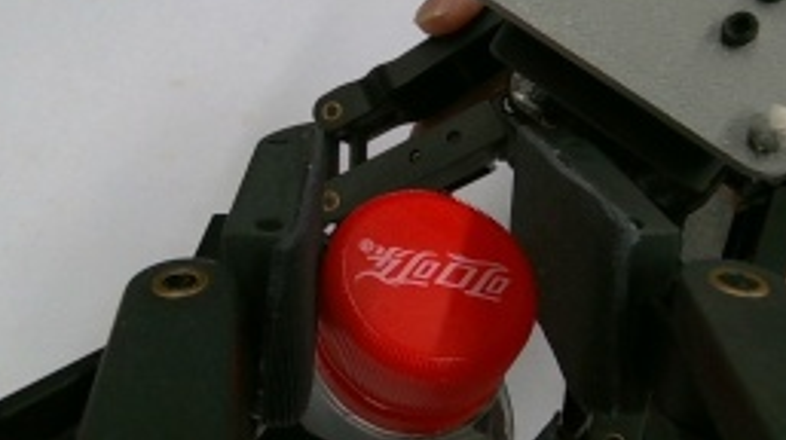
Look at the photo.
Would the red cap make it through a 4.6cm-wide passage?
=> yes
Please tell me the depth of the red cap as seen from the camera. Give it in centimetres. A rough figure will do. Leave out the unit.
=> 9
